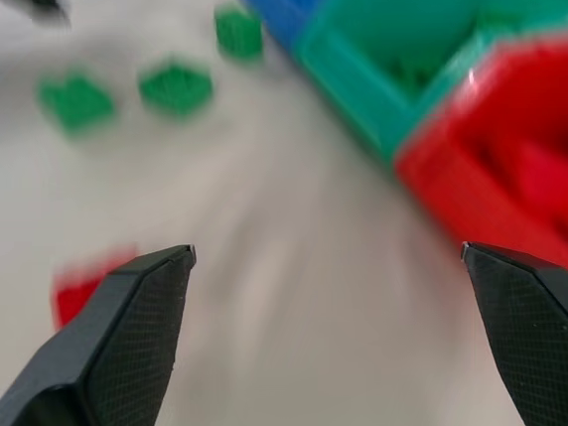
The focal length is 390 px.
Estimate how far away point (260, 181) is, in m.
0.215
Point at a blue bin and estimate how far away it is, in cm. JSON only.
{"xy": [285, 9], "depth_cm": 26.0}
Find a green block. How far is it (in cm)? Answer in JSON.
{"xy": [239, 31], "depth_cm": 27.2}
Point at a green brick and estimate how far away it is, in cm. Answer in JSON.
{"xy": [80, 105], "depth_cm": 21.9}
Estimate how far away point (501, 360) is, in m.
0.084
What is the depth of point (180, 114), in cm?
24.2
